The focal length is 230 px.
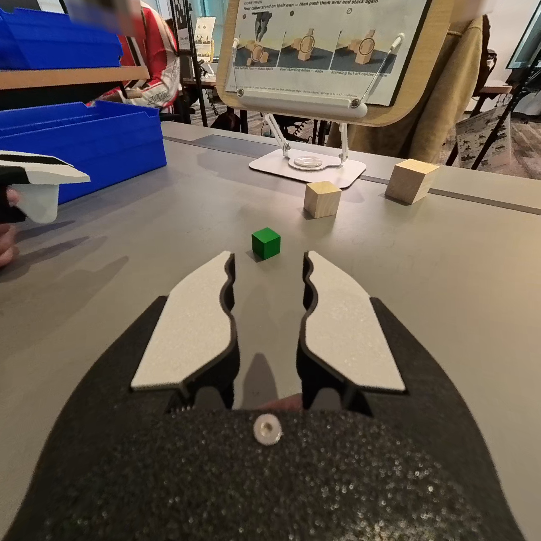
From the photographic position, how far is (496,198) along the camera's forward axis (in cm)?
40.1

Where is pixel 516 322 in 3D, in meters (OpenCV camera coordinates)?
(0.228, 0.048, 0.213)

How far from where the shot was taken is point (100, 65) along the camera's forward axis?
2.259 feet

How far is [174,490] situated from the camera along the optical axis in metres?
0.04

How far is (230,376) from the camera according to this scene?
0.07m

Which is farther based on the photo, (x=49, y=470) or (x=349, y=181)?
(x=349, y=181)

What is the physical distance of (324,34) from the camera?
33.3 centimetres

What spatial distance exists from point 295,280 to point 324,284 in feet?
0.50

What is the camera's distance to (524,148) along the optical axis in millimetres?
3063

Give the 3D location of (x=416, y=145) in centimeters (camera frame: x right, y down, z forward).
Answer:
(76.4, -65.3, 120.1)

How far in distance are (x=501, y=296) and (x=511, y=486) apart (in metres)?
0.17

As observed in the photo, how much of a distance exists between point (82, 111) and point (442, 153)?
12.158 feet

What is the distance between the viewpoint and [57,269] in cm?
26.2

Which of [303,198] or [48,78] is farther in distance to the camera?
[48,78]

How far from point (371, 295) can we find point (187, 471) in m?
0.23

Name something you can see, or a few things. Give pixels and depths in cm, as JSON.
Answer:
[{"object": "green cube", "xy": [265, 243], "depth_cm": 26.2}, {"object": "bench", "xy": [440, 279], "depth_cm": 25.4}]

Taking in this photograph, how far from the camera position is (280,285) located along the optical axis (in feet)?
0.81

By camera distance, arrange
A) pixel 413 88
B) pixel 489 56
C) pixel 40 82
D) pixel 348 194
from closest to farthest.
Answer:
pixel 413 88, pixel 348 194, pixel 40 82, pixel 489 56
